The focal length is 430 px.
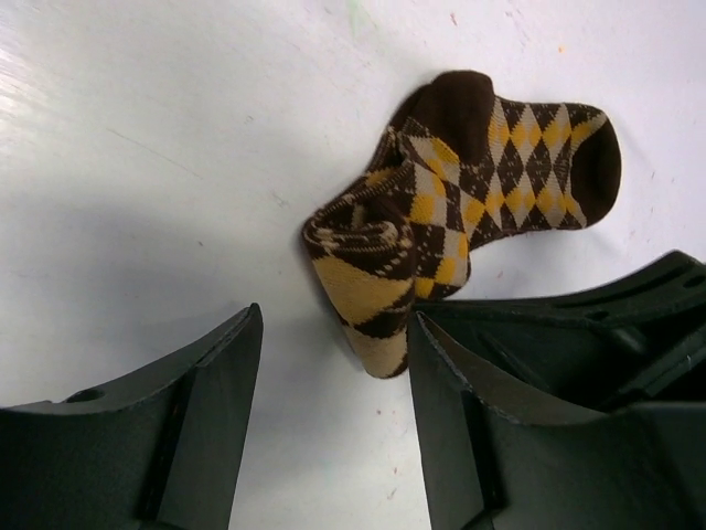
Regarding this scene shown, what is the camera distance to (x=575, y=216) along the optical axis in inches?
11.54

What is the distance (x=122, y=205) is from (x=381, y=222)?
3.55 inches

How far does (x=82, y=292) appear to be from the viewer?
0.132 meters

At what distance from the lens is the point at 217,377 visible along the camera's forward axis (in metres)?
0.101

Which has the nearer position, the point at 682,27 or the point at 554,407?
the point at 554,407

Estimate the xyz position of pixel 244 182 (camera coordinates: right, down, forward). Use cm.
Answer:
(-3.9, -3.1, 15.9)

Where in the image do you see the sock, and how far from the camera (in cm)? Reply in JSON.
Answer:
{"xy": [474, 178], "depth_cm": 22.3}

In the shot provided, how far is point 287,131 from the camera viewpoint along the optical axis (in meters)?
0.166

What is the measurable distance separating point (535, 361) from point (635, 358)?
3.6 cm

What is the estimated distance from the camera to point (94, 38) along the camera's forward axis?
4.85 inches

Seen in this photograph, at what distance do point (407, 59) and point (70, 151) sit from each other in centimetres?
14.4

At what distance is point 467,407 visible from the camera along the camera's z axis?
7.5 centimetres

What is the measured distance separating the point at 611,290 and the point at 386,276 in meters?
0.097

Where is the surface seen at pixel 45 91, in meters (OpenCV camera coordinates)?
(-0.085, -0.049, 0.118)

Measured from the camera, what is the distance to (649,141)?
39.3 centimetres

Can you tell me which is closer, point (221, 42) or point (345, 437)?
point (221, 42)

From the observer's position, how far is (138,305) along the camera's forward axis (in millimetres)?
142

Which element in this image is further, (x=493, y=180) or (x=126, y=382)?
(x=493, y=180)
